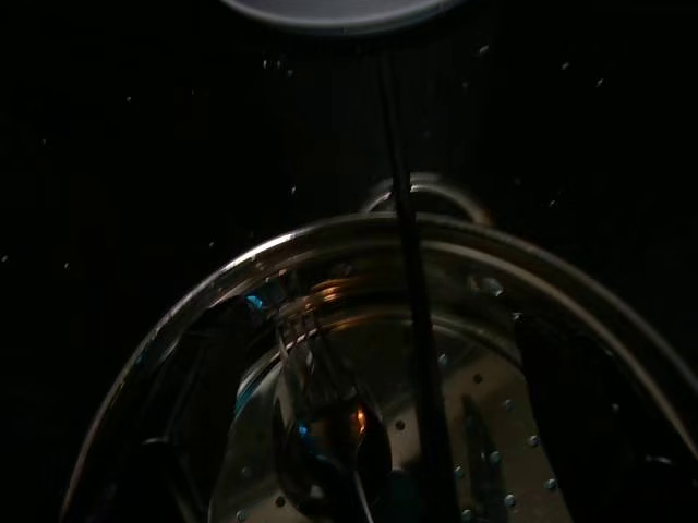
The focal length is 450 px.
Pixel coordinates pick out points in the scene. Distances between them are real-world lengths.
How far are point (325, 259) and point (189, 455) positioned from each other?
113mm

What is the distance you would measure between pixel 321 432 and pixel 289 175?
0.497 feet

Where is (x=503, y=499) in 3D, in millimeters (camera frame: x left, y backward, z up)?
(-55, -160, -88)

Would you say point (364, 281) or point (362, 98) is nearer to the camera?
point (364, 281)

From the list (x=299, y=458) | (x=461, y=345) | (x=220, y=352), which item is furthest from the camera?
(x=461, y=345)

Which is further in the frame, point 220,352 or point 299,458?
point 299,458

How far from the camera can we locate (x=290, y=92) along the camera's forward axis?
0.275 metres

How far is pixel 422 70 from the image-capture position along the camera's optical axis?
0.263 meters

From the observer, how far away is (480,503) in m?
0.160

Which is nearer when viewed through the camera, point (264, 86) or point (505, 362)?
point (505, 362)

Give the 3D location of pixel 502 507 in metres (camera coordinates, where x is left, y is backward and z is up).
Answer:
(-0.054, -0.159, -0.091)

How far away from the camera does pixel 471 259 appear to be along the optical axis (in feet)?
0.532

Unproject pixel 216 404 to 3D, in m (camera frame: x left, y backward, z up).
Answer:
(0.025, -0.081, -0.027)

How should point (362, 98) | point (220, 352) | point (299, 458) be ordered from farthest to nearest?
point (362, 98)
point (299, 458)
point (220, 352)

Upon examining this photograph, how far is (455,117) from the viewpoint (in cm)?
24.7

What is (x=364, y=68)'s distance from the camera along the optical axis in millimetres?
270

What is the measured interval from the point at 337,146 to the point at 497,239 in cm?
12.7

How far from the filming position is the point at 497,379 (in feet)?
0.595

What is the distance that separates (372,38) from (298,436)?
24.2 centimetres

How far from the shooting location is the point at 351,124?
0.841ft

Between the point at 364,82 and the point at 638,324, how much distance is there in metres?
0.201

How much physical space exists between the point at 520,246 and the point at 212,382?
11.6 centimetres

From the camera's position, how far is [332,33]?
27.8 cm
